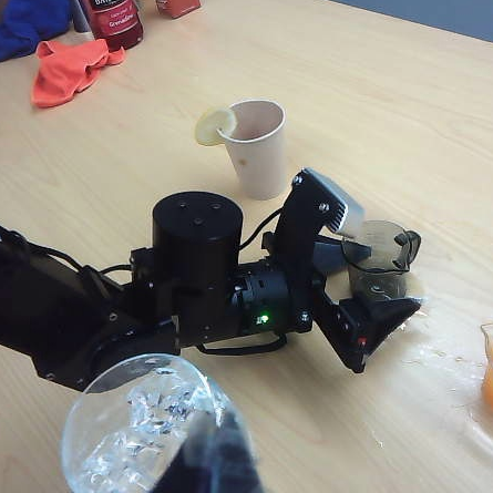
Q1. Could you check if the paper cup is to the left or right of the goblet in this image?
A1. right

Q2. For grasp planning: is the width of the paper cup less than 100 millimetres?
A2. yes

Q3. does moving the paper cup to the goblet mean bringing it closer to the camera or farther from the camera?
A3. closer

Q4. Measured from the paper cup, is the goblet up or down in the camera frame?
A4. down

